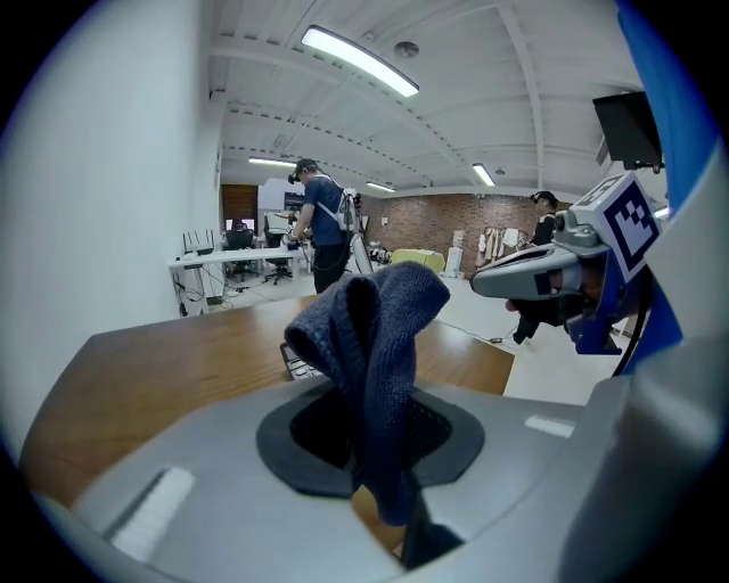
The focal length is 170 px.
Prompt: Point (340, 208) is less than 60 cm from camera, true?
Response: No

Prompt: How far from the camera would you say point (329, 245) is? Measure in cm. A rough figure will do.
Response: 131 cm

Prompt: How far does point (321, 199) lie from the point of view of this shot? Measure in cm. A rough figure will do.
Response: 120 cm

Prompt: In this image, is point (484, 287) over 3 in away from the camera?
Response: Yes

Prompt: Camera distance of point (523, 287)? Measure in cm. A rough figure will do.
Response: 11 cm

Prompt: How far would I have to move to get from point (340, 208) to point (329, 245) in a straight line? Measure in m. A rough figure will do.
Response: 0.30 m

